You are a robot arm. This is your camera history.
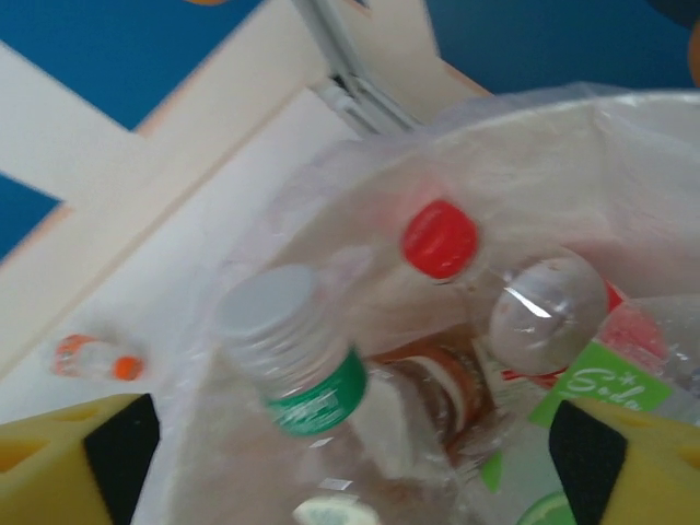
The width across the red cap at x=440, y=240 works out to 0.030 m.
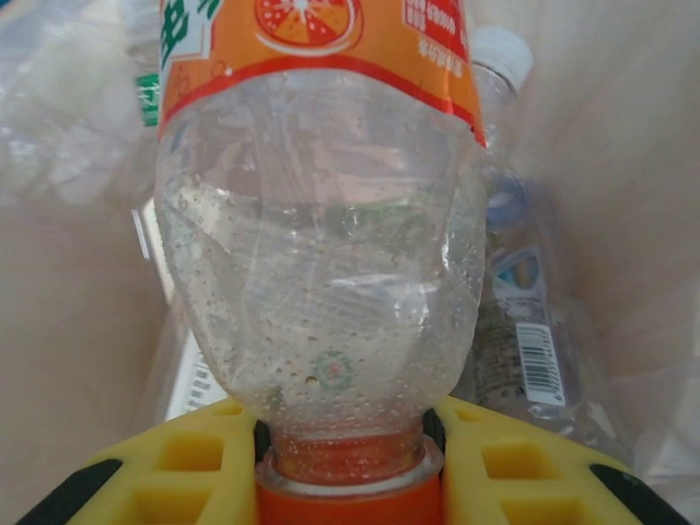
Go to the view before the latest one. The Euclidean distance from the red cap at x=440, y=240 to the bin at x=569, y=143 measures 0.056 m.
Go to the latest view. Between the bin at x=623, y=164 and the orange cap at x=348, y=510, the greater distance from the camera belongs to the bin.
